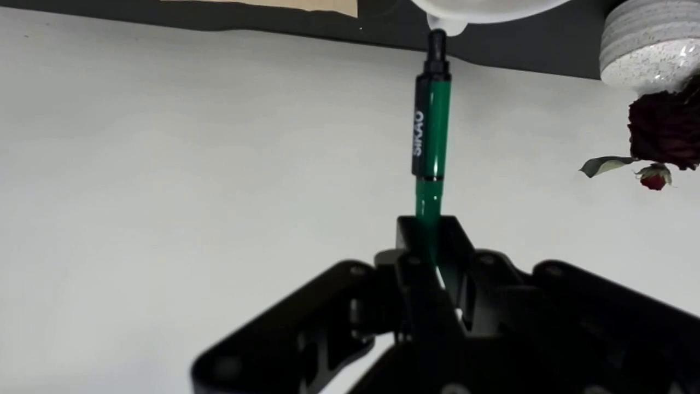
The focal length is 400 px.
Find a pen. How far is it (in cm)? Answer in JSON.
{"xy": [431, 128], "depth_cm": 14.6}
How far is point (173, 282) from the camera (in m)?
0.484
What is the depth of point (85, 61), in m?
0.453
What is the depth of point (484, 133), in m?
0.510
